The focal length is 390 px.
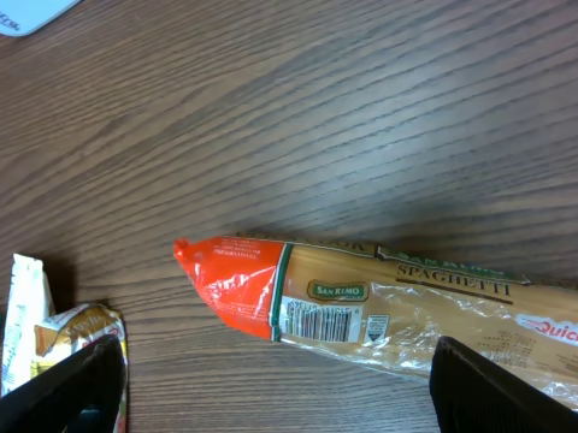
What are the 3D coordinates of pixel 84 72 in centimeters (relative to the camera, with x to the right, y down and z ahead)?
(-16.2, -11.4, 30.2)

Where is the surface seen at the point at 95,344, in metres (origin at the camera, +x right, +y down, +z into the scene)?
(-0.043, 0.028, 0.085)

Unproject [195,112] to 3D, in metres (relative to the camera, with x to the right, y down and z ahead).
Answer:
(-0.068, -0.075, 0.280)

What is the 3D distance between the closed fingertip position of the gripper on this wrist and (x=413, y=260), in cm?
14.4

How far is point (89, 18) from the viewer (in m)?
0.297

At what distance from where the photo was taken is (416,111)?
0.242 m

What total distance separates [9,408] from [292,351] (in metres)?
0.229

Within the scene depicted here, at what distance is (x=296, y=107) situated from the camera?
260 mm

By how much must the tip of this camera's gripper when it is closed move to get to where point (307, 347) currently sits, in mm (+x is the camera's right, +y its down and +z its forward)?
(14, 40, 129)

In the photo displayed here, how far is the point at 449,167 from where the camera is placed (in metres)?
0.239

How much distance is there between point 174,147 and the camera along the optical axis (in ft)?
0.939

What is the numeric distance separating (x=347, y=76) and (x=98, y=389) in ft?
0.738

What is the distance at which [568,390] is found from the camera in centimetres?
19.2

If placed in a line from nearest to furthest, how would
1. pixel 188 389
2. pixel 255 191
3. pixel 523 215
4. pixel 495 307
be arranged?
pixel 495 307 → pixel 523 215 → pixel 255 191 → pixel 188 389

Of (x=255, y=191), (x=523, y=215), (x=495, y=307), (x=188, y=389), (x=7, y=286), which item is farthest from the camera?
(x=7, y=286)

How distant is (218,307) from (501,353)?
148 mm

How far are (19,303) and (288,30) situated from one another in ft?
0.975

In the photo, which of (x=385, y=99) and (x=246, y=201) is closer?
(x=385, y=99)

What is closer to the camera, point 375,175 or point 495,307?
point 495,307

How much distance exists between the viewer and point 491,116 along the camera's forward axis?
0.758ft

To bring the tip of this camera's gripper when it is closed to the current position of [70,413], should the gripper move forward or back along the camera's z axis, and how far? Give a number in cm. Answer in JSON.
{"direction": "back", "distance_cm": 2.4}

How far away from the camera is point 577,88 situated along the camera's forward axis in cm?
21.9

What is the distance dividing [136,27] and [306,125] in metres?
0.153

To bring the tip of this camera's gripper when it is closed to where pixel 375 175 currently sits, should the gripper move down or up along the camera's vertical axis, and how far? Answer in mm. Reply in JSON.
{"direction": "up", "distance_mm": 61}

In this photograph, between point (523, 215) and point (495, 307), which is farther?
point (523, 215)

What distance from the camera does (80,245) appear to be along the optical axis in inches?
12.43

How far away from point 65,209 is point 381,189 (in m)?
0.254
